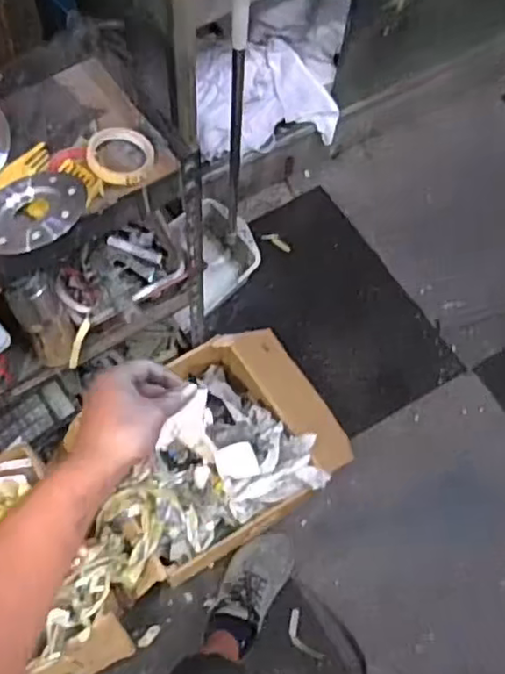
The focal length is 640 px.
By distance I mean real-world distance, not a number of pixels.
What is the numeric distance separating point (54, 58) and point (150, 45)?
379mm

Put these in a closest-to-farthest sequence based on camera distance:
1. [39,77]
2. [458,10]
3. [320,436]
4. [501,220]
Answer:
[39,77], [320,436], [458,10], [501,220]

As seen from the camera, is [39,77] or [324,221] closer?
[39,77]

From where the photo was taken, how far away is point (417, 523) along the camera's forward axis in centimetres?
141.6

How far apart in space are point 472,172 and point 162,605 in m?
1.283

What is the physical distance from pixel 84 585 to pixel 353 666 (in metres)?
0.571

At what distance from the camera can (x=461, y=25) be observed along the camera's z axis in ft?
5.122

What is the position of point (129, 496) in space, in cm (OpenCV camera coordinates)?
(-22.4, 28.7, 112.4)

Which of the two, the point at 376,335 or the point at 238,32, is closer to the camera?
the point at 238,32

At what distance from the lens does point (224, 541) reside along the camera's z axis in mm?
1194

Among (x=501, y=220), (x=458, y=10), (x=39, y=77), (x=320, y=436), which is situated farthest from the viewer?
(x=501, y=220)

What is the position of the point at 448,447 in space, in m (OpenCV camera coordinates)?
(0.428, 0.247, 1.486)

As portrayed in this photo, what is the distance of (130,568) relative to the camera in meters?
1.105

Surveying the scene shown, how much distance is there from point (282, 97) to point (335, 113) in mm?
133

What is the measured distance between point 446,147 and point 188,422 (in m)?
1.026

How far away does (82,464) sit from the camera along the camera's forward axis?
0.482 m

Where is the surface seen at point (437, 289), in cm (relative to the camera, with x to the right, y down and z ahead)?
(43.6, -11.3, 162.0)

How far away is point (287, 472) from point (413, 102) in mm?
1013

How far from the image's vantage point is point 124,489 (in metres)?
1.121

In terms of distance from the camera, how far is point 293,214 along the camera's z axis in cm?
163.5

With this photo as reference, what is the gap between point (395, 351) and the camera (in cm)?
155.3

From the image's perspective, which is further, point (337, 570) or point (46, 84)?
point (337, 570)

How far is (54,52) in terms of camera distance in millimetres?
954
